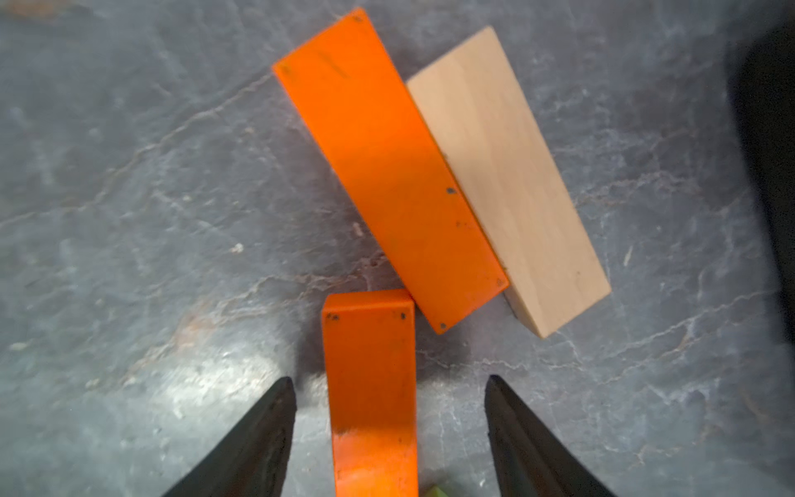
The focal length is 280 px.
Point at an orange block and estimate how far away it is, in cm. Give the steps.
Position in the image: (338, 75)
Edges: (352, 199), (438, 148)
Size in the image = √((438 - 352)² + (199 - 148)²) = 100 px
Physical size ≈ 3.0 cm
Depth = focal length × physical size / size in the image = 280 × 3.0 / 100 = 8.4 cm
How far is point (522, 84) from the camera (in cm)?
9.8
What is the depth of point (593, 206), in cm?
10.7
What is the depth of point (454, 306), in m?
0.091
